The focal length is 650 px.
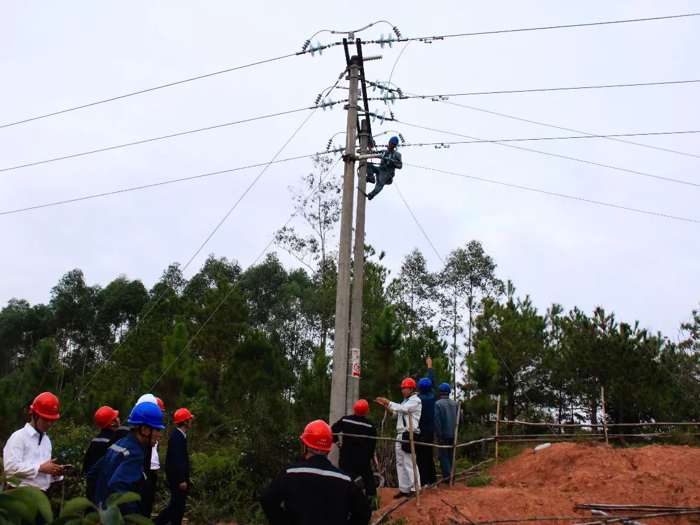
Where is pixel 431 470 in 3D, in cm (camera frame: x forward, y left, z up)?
(981, -123, -313)

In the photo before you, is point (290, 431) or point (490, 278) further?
point (490, 278)

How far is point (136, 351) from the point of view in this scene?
29.4m

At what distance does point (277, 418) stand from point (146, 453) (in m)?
8.16

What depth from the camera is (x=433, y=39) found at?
1115 centimetres

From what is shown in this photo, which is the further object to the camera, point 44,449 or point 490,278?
point 490,278

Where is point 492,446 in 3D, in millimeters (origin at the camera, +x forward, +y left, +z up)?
(18197, -3957, -5124)

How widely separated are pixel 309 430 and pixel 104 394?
15.8 metres

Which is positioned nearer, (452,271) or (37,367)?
(37,367)

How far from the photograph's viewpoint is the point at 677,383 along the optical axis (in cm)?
2004

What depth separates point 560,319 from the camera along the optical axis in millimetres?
27362

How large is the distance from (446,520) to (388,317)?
9070 millimetres

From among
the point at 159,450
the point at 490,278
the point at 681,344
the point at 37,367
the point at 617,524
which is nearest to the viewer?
the point at 617,524

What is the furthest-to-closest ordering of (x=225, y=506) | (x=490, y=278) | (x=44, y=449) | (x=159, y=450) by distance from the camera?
(x=490, y=278) > (x=159, y=450) > (x=225, y=506) > (x=44, y=449)

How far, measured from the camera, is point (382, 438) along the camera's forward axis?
29.0 ft

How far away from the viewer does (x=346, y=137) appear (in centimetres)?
1048

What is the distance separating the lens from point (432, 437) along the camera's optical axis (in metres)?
9.77

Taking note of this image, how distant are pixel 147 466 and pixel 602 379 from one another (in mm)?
19771

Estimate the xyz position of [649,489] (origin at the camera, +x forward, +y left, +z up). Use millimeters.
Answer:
(9515, -4344, -3293)

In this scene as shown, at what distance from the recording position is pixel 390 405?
909cm

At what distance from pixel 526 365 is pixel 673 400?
5677mm

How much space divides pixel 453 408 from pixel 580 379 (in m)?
14.4

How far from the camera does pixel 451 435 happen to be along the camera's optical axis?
405 inches
